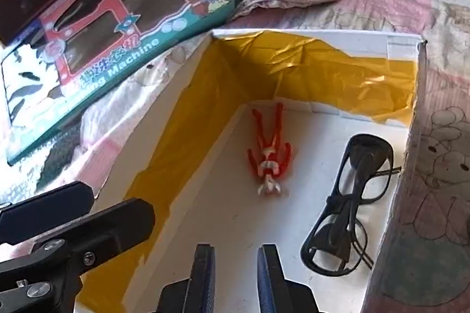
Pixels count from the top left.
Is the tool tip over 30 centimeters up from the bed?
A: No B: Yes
A: No
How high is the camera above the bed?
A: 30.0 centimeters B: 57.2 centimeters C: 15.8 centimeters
A: 30.0 centimeters
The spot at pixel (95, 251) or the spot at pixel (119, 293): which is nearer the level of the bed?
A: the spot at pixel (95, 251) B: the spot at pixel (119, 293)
B: the spot at pixel (119, 293)
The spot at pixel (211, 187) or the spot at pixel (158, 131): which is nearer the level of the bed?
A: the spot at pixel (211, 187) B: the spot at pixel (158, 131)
A: the spot at pixel (211, 187)
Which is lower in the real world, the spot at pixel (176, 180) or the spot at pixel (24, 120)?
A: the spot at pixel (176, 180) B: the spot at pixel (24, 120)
A: the spot at pixel (176, 180)
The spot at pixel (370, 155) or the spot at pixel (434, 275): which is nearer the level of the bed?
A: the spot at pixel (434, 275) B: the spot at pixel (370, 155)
A: the spot at pixel (434, 275)
